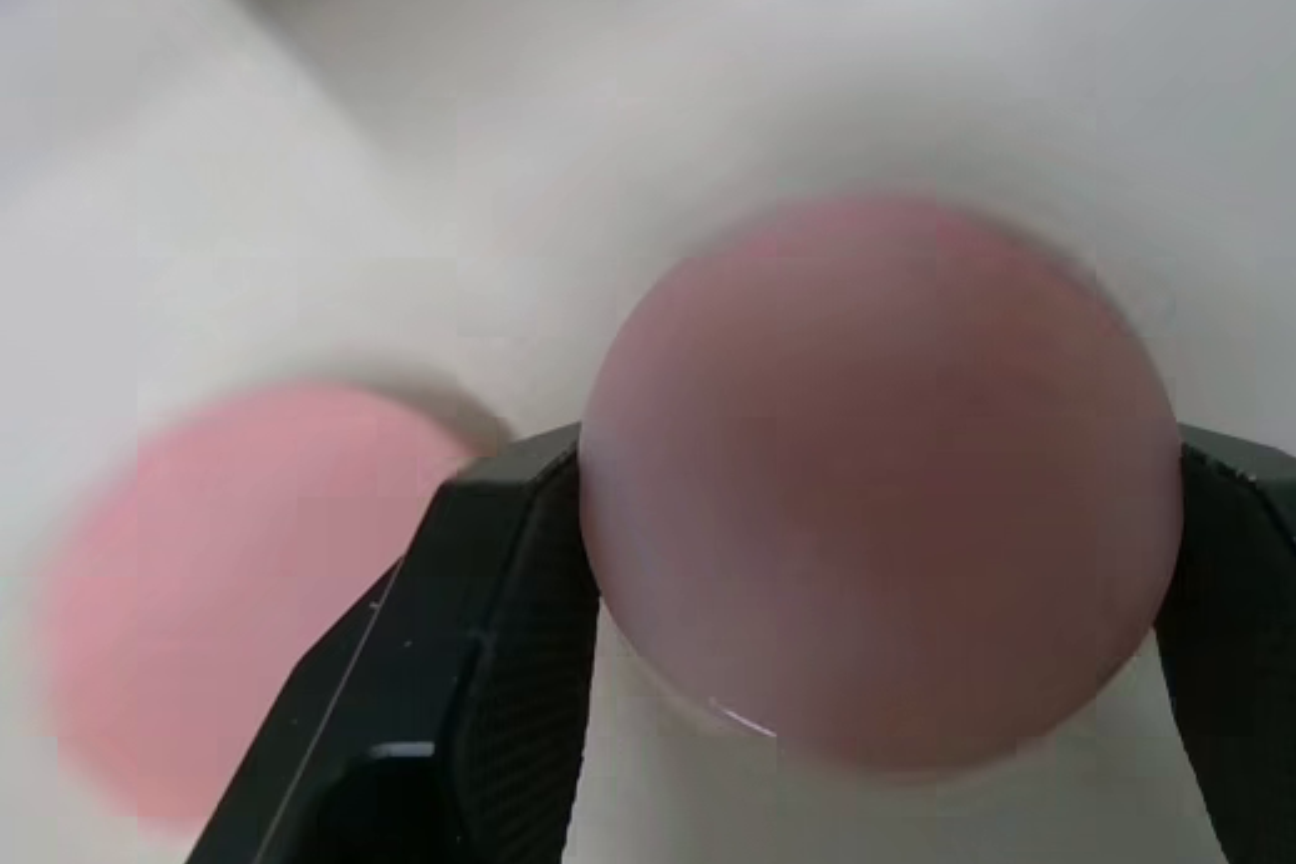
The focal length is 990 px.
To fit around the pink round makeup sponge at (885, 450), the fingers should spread 4.9 cm.
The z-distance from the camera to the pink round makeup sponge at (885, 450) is 7.7 cm.
